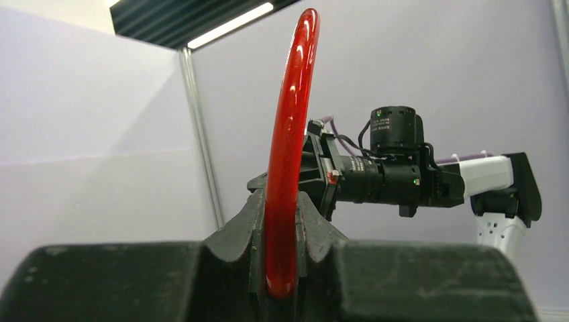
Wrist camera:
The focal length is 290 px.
**Question:** Which one is farther, camera-wise: the point at (241, 32) or the point at (488, 280)?
**Answer:** the point at (241, 32)

**Question:** The point at (199, 15) from the point at (427, 181), distance? A rough figure will do.
**Answer:** 109 inches

**Question:** Work out which of the point at (94, 96) and the point at (25, 239) is closer to the camera.
**Answer:** the point at (25, 239)

**Question:** Can you tell how far the point at (461, 17) is from the camera? A rough figure will do.
**Answer:** 26 inches

**Question:** Which is the far one, the point at (199, 15) or the point at (427, 181)?
**Answer:** the point at (199, 15)

